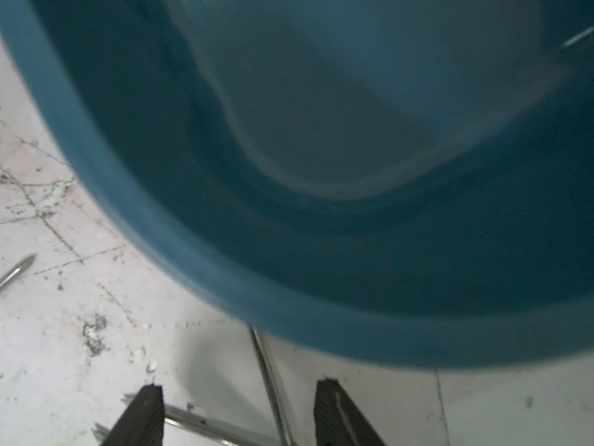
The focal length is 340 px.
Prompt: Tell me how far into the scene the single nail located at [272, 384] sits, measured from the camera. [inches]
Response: 4.2 in or so.

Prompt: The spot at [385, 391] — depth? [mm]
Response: The spot at [385, 391] sits about 110 mm away.

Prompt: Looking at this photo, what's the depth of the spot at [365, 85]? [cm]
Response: It's roughly 9.8 cm from the lens.

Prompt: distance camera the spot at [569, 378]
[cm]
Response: Roughly 11.3 cm.

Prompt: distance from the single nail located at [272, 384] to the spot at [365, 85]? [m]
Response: approx 0.088 m

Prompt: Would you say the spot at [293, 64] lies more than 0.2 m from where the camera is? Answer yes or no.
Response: No

